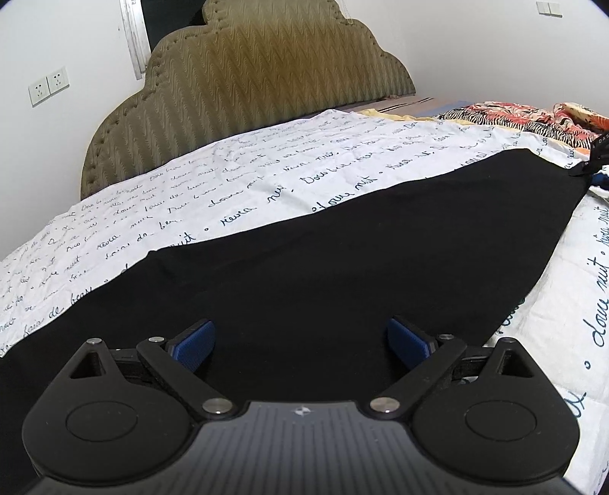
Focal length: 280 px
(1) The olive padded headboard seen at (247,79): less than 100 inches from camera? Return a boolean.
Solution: true
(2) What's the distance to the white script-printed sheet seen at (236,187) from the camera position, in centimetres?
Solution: 39.5 centimetres
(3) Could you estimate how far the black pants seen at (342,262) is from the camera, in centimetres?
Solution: 18.9 centimetres
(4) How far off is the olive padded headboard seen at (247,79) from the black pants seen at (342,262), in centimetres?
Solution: 119.9 centimetres
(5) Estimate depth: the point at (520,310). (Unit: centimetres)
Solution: 12.5 centimetres
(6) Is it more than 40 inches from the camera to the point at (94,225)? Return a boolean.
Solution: false
